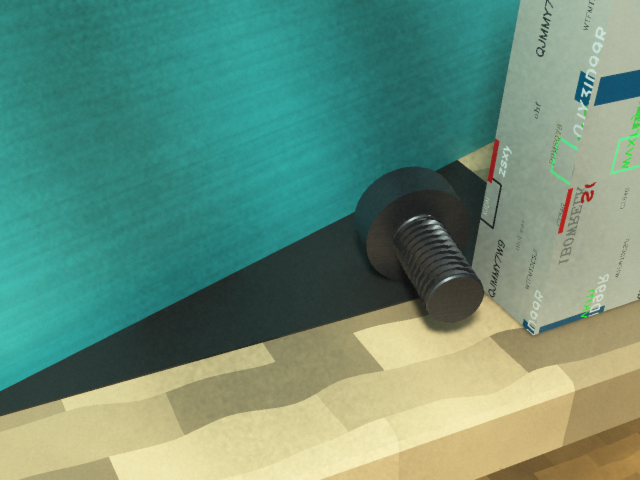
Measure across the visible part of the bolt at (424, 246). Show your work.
True size ≈ 3.6 cm
Opposite edges: (377, 270), (469, 224)
Size in pixels = √((469 - 377)² + (270 - 224)²) = 103 px
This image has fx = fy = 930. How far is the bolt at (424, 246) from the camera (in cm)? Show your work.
Depth = focal length · true size / size in pixels = 930 · 3.6 / 103 = 32.5 cm
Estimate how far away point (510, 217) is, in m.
0.31
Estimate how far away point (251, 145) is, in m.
0.31
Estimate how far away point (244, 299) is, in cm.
32.0
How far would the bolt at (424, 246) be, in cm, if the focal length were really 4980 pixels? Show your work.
Depth = focal length · true size / size in pixels = 4980 · 3.6 / 103 = 174.1 cm
